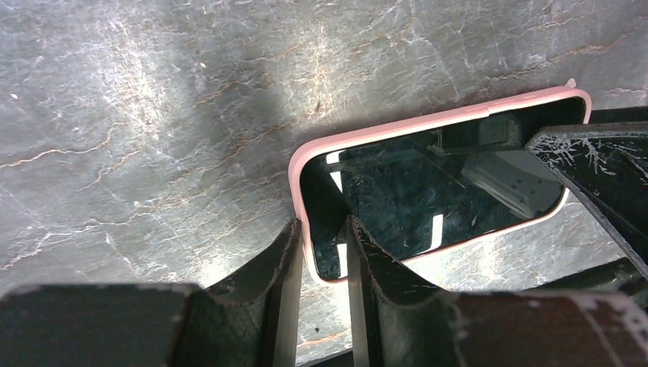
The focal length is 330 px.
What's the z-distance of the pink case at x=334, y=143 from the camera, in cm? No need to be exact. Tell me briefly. Roughly 14 centimetres.
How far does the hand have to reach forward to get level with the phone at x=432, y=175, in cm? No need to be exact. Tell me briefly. About 2 centimetres, forward only.
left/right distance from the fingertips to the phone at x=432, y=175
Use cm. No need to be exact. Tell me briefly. 5 centimetres to the right, roughly.
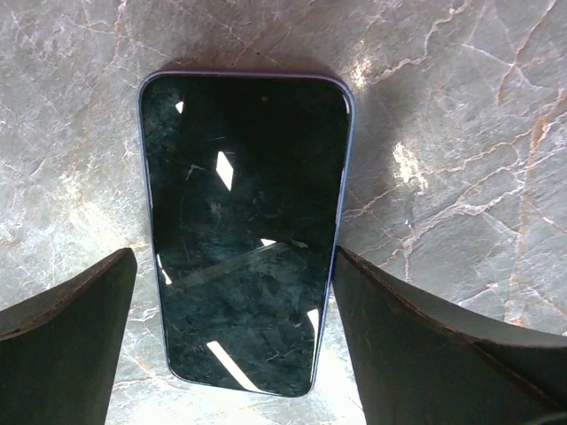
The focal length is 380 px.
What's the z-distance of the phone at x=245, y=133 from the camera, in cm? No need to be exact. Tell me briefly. Roughly 13 centimetres.
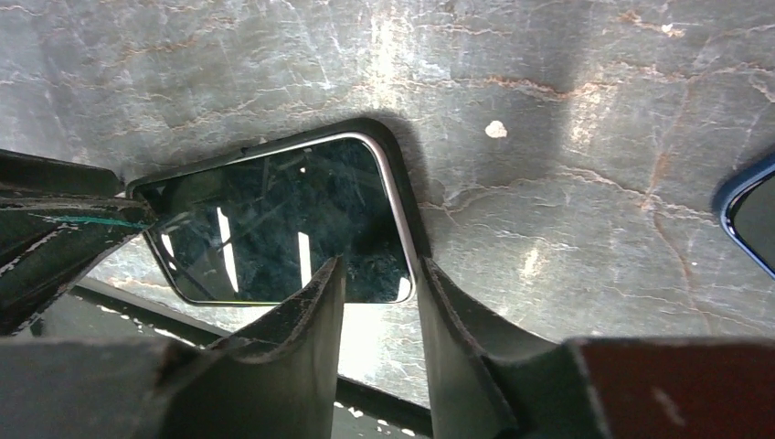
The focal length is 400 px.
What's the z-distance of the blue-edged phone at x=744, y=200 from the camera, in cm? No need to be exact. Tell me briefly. Roughly 12 centimetres.
